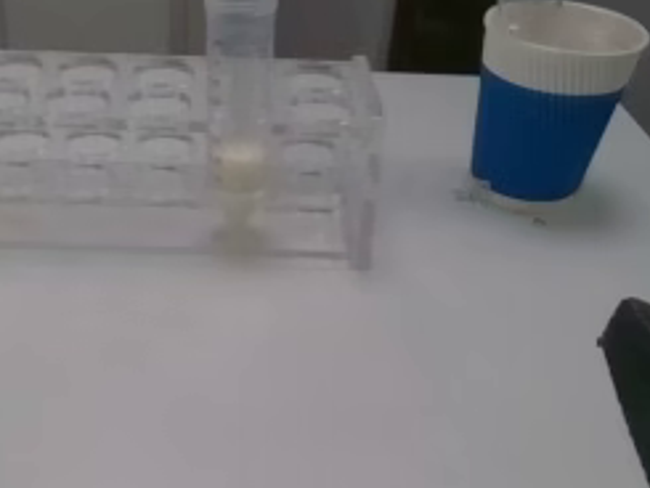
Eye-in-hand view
I'm wondering whether the blue paper cup is less wide than 0.086 meters. Answer yes or no.
Answer: yes
How much length does the blue paper cup have? Reply in plain English.
Answer: Around 0.098 meters, longest side.
Along the viewing direction, how far away is the blue paper cup? Reply in plain English.
Answer: The blue paper cup sits about 0.431 meters away.
